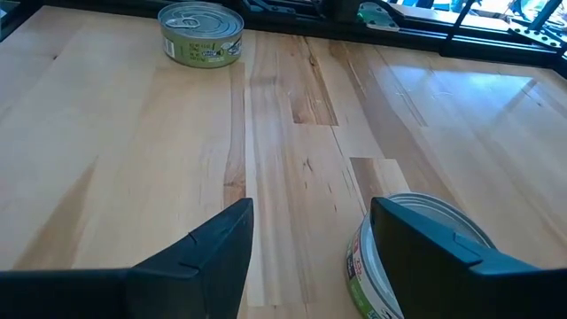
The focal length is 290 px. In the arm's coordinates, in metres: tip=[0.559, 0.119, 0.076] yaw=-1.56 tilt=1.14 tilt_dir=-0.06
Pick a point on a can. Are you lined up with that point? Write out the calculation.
Can: at (370, 291)
Where the gripper would land if lowered straight down: (287, 287)
Error right in the picture ≈ 0.040 m
Error up in the picture ≈ -0.008 m
Picture right, in the arm's axes = (cos(yaw), sin(yaw)) = (cos(-1.56), sin(-1.56)) = (0.011, -1.000)
Picture up, in the arm's axes = (-sin(yaw), cos(yaw)) = (1.000, 0.011)
Move = error right × picture right + error up × picture up = 0.040 × (0.011, -1.000) + (-0.008) × (1.000, 0.011) = (-0.008, -0.040) m
New position = tip + move = (0.559, 0.119) + (-0.008, -0.040) = (0.551, 0.079) m
Length of the move = √((-0.008)² + (-0.040)²) = 0.041 m
Lined up (within 0.02 m)? 0.041 ≥ 0.02, so no
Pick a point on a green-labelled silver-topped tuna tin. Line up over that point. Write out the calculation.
Green-labelled silver-topped tuna tin: at (201, 25)
Where the gripper would land if lowered straight down: (287, 287)
Error right in the picture ≈ -0.099 m
Error up in the picture ≈ 0.249 m
Picture right, in the arm's axes = (cos(yaw), sin(yaw)) = (cos(-1.56), sin(-1.56)) = (0.011, -1.000)
Picture up, in the arm's axes = (-sin(yaw), cos(yaw)) = (1.000, 0.011)
Move = error right × picture right + error up × picture up = -0.099 × (0.011, -1.000) + 0.249 × (1.000, 0.011) = (0.248, 0.102) m
New position = tip + move = (0.559, 0.119) + (0.248, 0.102) = (0.807, 0.221) m
Length of the move = √(0.248² + 0.102²) = 0.268 m
Already lined up (within 0.02 m)? 0.268 ≥ 0.02, so no
